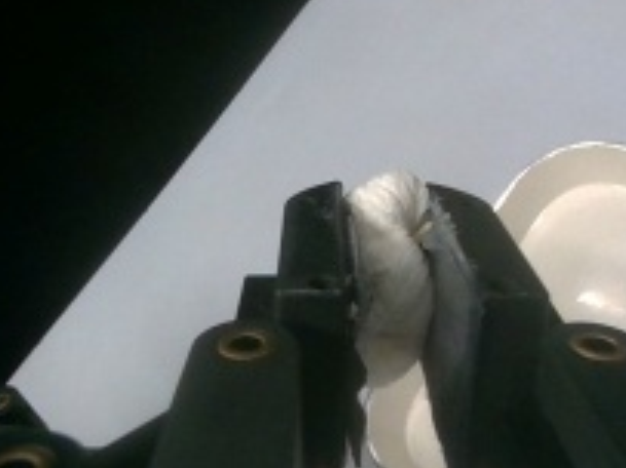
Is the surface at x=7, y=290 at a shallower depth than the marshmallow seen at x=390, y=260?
no

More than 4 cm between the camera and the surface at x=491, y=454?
yes

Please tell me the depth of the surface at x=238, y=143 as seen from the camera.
approximately 49.7 cm

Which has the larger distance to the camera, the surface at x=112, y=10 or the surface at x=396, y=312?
the surface at x=112, y=10

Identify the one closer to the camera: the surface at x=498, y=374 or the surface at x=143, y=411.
the surface at x=498, y=374

